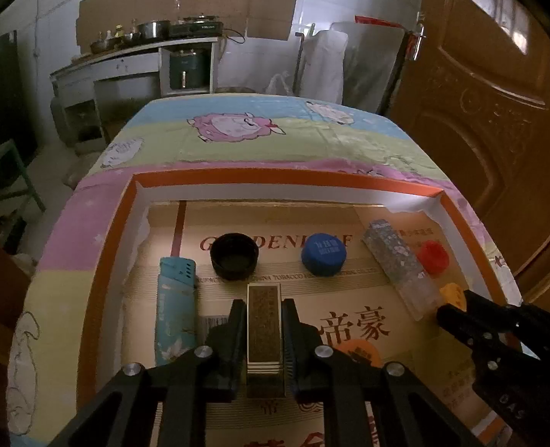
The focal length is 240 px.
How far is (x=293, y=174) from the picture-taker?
181mm

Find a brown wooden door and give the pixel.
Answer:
[498, 112]

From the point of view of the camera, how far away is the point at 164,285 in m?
0.115

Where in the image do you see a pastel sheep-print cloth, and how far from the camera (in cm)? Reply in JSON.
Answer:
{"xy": [237, 131], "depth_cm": 29.1}

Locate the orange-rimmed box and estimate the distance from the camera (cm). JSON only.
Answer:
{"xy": [107, 254], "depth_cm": 11.2}

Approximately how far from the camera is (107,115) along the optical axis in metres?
1.281

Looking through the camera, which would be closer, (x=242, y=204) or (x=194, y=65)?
(x=242, y=204)

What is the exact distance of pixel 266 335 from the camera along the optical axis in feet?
0.333

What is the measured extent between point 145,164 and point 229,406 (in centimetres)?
23.5

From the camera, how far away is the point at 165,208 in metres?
0.175

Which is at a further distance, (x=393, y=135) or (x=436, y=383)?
(x=393, y=135)

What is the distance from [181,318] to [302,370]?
7.1cm

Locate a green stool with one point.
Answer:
(17,163)

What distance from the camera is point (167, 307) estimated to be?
10.8 cm

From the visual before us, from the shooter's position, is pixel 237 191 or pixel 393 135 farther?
pixel 393 135

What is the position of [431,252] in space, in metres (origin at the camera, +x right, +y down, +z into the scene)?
(0.134, 0.021, 0.167)

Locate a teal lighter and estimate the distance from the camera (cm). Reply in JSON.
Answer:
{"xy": [175, 307], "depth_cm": 10.9}

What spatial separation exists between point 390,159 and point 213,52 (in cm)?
131.8

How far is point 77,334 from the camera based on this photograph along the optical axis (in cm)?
9.5

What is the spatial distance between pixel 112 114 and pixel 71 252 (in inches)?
71.06

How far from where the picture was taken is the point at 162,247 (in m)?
0.151

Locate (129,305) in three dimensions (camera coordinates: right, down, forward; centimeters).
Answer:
(-8.8, 4.8, 11.7)

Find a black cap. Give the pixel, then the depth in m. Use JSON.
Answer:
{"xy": [234, 256], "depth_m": 0.146}
